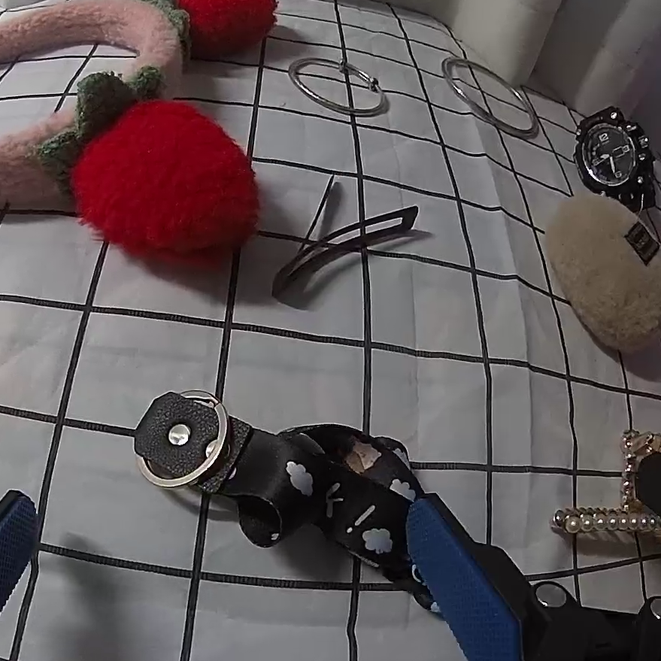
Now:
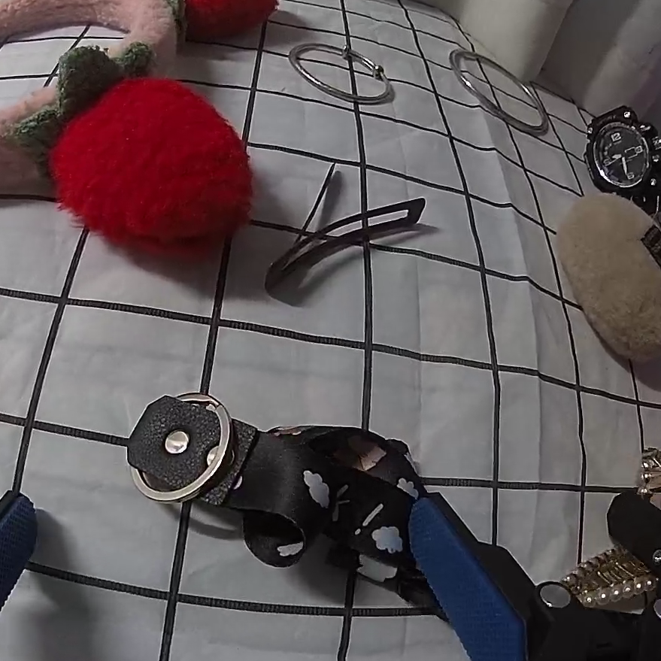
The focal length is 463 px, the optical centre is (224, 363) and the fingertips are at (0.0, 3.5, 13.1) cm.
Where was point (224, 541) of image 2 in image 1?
[232, 524]
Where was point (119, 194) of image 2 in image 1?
[139, 210]
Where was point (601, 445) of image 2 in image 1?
[591, 432]
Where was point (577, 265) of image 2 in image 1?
[564, 262]
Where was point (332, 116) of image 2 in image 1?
[330, 129]
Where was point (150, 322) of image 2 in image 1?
[169, 326]
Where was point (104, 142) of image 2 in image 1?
[122, 162]
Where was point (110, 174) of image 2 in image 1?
[130, 192]
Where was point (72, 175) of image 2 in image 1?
[93, 193]
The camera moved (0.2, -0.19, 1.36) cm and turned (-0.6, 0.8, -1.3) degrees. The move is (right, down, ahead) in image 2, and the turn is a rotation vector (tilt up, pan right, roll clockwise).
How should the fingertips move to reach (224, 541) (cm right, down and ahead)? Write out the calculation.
Match in image 1: (232, 524)
Lens distortion: too large to triangulate
Depth ≈ 11.3 cm
Right of the camera ≈ 0.0 cm
Down from the camera ≈ 4.6 cm
Offset = (right, down, depth) − fingertips = (0.0, 4.6, 11.3) − (0.0, 3.5, 13.1) = (0.0, 1.1, -1.8) cm
Would the fingertips close on that exact spot? yes
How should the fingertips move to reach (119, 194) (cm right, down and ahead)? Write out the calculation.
Match in image 1: (139, 210)
Lens distortion: noticeable, but triangulation still works here
With the camera's turn undone = (139, 210) rotated by (0.6, -0.8, 1.3) degrees = (136, 202)
Disparity in x = 136 − 119 = 17 px
Pixels from centre = 136 − 224 = -88 px
Depth = (focal length × move right − pixels from centre × move ahead) / disparity = (463 × 0.2 − (-88) × 1.36) / 17 = (92.6 − (-119.68)) / 17 = 212.28 / 17 = 12.5 cm
Right of the camera ≈ -3.0 cm
Down from the camera ≈ -4.9 cm
Offset = (right, down, depth) − fingertips = (-3.0, -4.9, 12.5) − (0.0, 3.5, 13.1) = (-3.0, -8.4, -0.6) cm
Would the fingertips close on that exact spot? no
